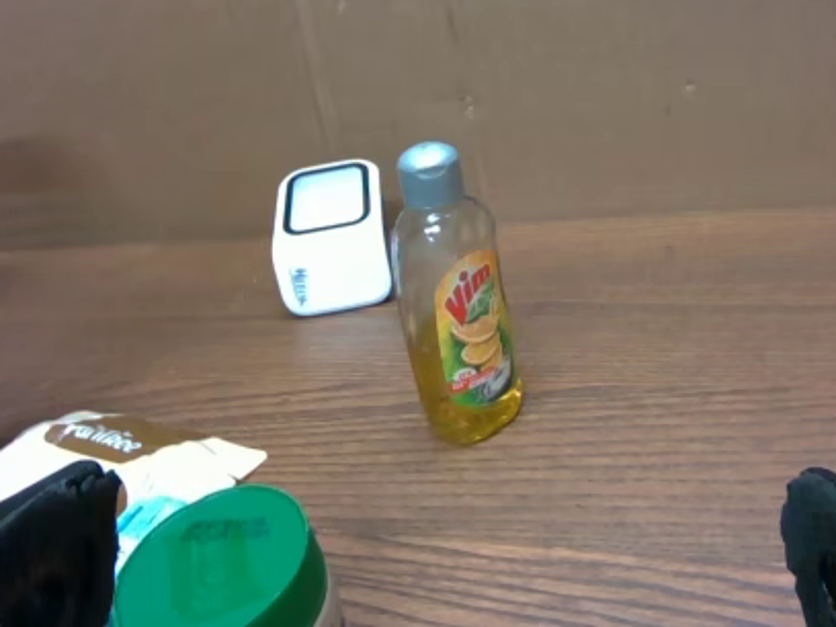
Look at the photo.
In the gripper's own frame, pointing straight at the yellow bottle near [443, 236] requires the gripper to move down.
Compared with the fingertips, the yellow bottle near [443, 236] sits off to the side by 1.3 cm left.
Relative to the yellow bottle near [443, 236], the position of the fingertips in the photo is lower.
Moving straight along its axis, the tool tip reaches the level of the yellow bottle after 23.2 cm.
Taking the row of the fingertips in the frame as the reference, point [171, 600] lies below it.
